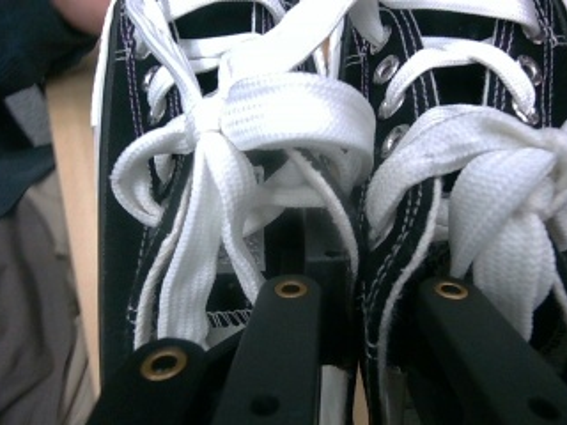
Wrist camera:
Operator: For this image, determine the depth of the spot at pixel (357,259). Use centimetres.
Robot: It's 8.7 centimetres away.
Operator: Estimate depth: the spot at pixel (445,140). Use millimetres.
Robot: 83 millimetres, roughly.
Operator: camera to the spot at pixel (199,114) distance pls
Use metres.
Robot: Its depth is about 0.087 metres.
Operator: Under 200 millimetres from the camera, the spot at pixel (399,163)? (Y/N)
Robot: Y
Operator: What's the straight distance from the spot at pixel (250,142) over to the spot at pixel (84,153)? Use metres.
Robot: Looks like 0.347 metres.
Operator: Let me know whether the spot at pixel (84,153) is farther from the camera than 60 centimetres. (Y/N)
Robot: N
